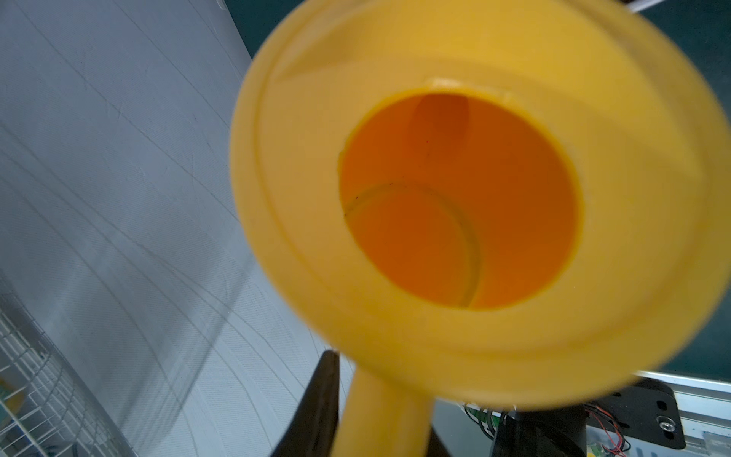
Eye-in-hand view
Depth to the surface at (66,133), please. Use cm.
Answer: 27.6 cm
Give me the direct distance from the surface at (66,133) to the surface at (148,416). Use cm.
Answer: 30.5 cm
Looking at this photo, what's the depth of the surface at (135,378) in cm?
Answer: 28.4 cm
distance camera the surface at (81,207)
Use cm.
Answer: 27.5 cm
Give the depth of the surface at (85,180) relative to the camera. Use cm.
Answer: 27.9 cm
What's the depth to the surface at (173,38) in cm?
Answer: 35.9 cm
What's the distance between the surface at (81,207) and the surface at (85,180) in cm?
Answer: 2.8 cm
